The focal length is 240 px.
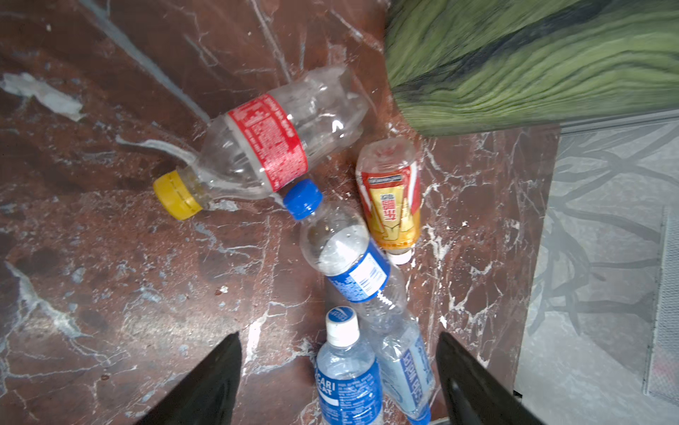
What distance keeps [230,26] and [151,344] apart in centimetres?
23.3

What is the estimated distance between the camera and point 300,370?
0.245 m

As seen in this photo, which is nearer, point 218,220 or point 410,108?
point 218,220

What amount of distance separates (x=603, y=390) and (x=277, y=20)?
90.1 centimetres

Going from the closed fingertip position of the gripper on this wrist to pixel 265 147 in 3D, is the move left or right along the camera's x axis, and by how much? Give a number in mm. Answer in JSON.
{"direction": "left", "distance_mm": 46}

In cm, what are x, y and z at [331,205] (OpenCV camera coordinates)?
(-0.6, -0.5, 20.4)

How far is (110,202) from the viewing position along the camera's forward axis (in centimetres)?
15.6

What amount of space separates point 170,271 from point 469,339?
1.621 ft

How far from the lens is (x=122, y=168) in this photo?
158 millimetres

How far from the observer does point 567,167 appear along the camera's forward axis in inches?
27.53

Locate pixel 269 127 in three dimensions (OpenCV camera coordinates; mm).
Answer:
(-45, -51, 155)

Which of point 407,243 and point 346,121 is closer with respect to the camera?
point 346,121

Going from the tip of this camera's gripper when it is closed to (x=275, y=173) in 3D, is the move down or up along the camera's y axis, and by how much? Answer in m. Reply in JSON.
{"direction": "up", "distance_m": 0.076}

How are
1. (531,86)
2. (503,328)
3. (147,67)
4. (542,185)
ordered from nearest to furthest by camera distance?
(147,67) < (531,86) < (503,328) < (542,185)

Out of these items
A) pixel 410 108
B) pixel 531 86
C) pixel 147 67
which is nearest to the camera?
pixel 147 67

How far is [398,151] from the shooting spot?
221 millimetres

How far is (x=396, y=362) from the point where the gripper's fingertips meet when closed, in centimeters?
19.0

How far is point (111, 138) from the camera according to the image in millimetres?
154

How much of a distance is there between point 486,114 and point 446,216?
0.169 metres

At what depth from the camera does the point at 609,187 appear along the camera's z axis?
2.036ft

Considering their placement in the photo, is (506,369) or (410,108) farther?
(506,369)

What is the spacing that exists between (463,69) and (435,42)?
3.7 cm

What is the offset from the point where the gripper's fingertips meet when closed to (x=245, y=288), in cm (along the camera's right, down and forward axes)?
(-8.0, 1.2, 11.4)

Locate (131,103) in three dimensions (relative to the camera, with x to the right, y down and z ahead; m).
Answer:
(-0.138, -0.067, 0.159)

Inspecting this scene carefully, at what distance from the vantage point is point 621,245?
0.577 metres

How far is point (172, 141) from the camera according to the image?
0.173 metres

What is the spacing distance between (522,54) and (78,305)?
357 millimetres
